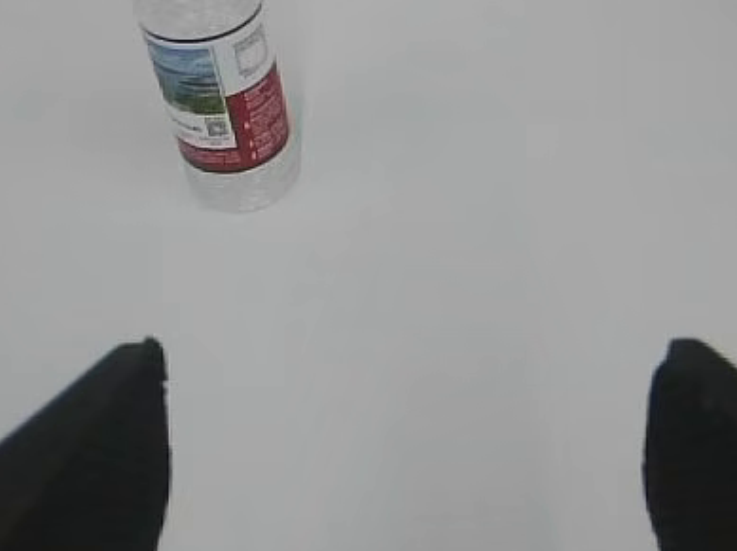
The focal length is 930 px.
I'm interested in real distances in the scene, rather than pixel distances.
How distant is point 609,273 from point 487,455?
118 millimetres

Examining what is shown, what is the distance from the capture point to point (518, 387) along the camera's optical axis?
1.419 feet

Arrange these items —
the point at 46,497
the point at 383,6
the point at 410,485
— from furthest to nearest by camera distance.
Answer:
the point at 383,6, the point at 410,485, the point at 46,497

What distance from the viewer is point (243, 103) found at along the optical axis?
455 mm

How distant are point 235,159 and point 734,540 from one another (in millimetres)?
410

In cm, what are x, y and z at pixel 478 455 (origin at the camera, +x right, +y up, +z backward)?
(4.8, -7.8, -41.4)

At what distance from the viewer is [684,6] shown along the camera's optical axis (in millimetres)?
595

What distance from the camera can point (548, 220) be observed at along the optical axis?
0.492 meters

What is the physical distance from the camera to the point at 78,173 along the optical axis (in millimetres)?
539

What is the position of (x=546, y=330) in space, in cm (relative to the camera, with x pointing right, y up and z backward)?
(8.6, -2.6, -45.0)

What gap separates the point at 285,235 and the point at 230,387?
9.2 cm

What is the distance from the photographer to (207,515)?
0.408 metres

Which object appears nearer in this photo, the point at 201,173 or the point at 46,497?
the point at 46,497

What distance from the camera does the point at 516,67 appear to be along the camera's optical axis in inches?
22.35

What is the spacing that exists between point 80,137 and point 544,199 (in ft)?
0.904

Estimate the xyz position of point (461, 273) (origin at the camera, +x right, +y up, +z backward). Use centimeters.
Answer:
(4.7, 0.1, -47.4)

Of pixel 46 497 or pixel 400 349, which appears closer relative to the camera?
pixel 46 497

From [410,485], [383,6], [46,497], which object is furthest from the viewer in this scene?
[383,6]

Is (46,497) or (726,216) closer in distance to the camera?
(46,497)

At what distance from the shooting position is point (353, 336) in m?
0.456

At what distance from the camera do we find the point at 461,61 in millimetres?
575

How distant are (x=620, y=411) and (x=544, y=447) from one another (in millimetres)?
39

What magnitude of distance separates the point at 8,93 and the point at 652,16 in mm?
414
